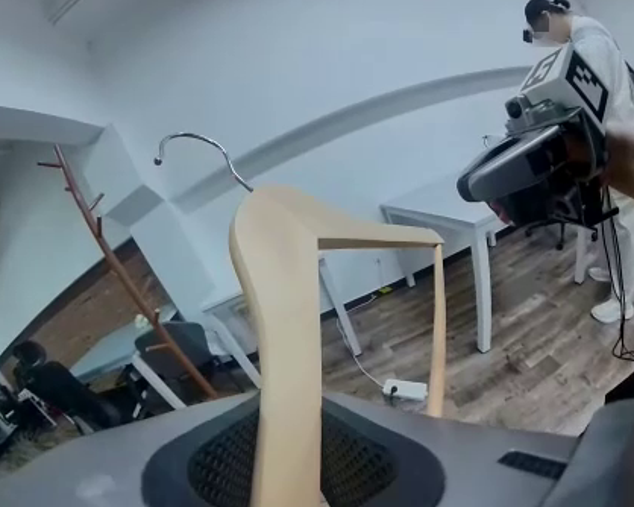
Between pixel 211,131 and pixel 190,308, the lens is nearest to pixel 211,131.
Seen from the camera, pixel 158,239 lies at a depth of 1.41 m.
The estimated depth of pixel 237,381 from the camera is 1.50 m.
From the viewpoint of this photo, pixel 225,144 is 1.40 m away.
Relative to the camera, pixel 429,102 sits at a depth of 1.61 m.
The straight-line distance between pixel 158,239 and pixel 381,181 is 1.70 m.
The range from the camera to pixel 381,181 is 1.72 m.
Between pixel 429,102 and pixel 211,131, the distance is 1.64 m.
